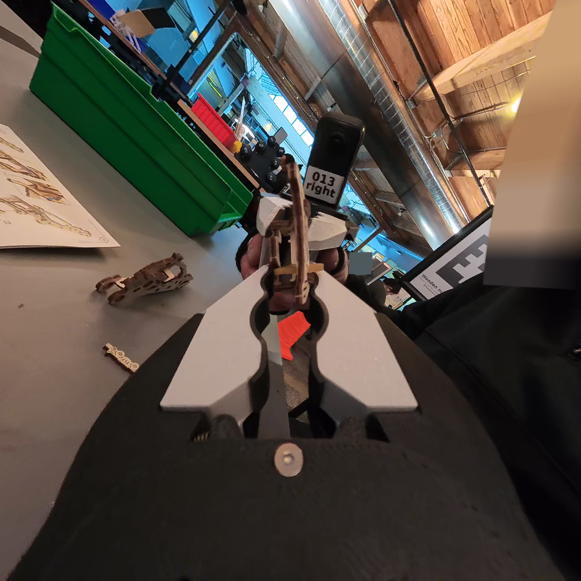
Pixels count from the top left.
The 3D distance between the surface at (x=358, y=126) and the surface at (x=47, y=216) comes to 0.265 metres.
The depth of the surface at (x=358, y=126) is 0.220 metres.
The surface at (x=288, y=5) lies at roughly 3.180 metres from the camera.
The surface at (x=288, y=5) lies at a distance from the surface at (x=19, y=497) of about 4.890 metres.
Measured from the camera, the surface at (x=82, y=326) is 0.157 metres away.
